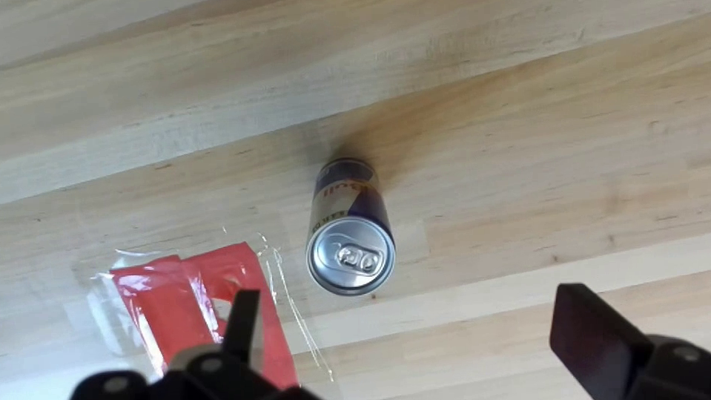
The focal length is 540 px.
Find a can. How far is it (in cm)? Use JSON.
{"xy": [351, 246], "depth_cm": 31.3}
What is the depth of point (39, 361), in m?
0.522
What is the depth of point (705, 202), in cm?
42.4
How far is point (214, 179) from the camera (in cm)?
43.9
